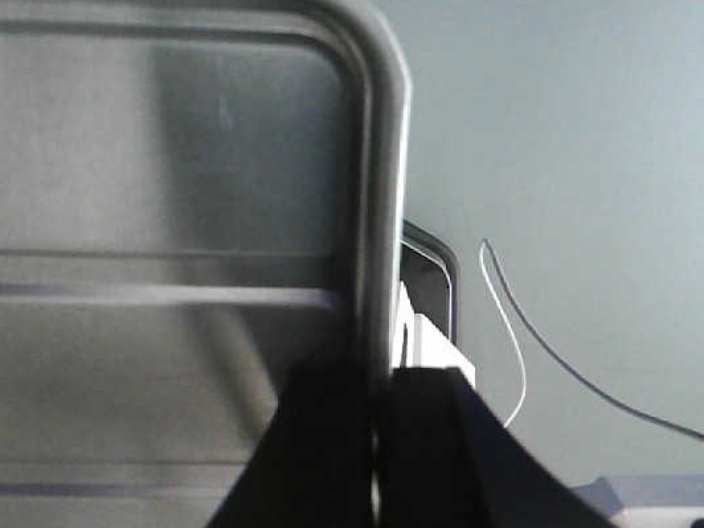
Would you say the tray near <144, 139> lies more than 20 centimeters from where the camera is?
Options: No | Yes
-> No
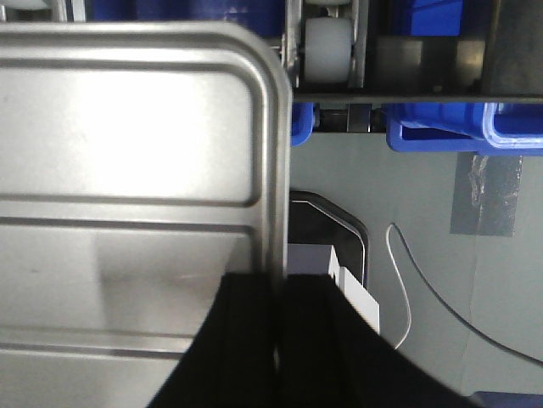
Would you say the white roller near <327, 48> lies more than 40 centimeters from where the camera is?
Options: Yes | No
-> No
